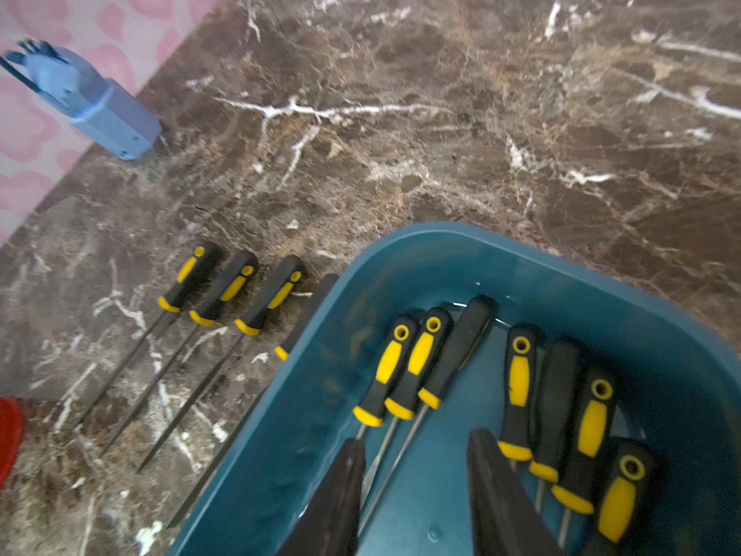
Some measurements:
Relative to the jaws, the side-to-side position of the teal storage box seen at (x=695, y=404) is 10.0 cm right.
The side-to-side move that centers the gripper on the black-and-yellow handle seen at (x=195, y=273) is 17.8 cm left.
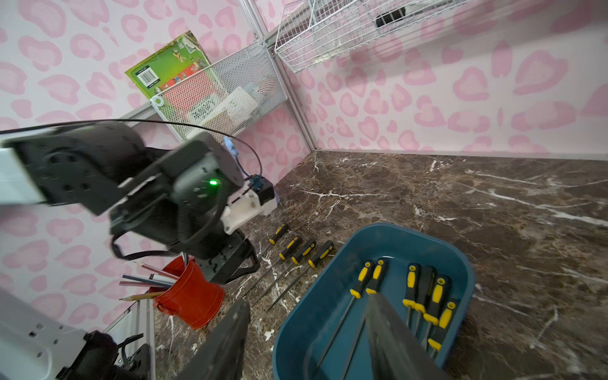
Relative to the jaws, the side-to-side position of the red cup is 22.4 cm left.
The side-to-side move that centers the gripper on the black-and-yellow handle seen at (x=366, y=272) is 9.8 cm right.
